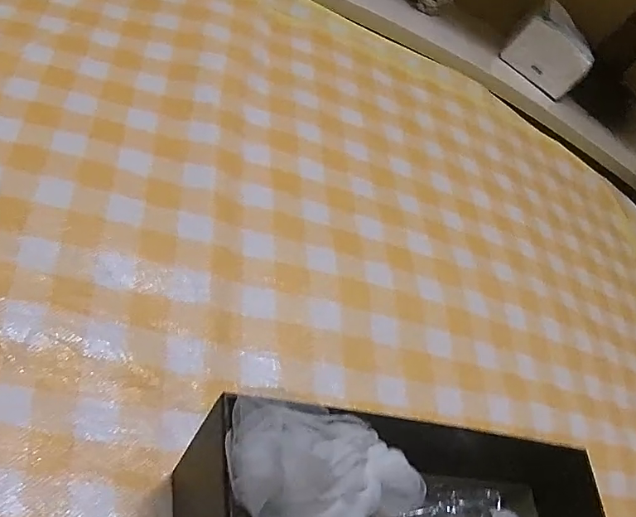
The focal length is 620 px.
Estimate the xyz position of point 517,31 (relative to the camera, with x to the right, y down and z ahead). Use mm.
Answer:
(234, -289, 691)

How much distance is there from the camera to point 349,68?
20.51 inches

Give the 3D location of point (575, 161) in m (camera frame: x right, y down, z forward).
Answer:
(0.290, -0.125, 0.664)

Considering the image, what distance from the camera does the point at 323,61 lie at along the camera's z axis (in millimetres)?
508

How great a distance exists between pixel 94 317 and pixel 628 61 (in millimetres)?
903

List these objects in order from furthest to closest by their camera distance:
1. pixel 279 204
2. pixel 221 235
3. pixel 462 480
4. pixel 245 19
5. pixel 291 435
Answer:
pixel 245 19 > pixel 279 204 > pixel 221 235 > pixel 462 480 > pixel 291 435

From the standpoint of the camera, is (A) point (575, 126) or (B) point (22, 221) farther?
(A) point (575, 126)

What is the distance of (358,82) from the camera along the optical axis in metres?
0.515

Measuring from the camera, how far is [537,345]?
1.377 ft

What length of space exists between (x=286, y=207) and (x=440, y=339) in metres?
0.123

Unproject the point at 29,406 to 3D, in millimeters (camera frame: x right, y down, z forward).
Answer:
(-120, 55, 230)

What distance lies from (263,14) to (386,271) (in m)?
0.265

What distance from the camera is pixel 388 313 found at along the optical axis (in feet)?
1.192

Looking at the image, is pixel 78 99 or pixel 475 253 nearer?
pixel 78 99

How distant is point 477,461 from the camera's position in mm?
270

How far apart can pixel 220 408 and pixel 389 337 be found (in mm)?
166

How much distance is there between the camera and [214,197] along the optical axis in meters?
0.353

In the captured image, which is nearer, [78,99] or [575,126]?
[78,99]

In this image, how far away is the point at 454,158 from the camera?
0.516 meters

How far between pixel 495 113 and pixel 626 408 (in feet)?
1.062

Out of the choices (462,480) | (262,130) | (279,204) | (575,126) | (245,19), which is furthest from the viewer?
(575,126)

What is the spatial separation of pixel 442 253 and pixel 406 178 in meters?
0.071

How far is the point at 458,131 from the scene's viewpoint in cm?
54.9
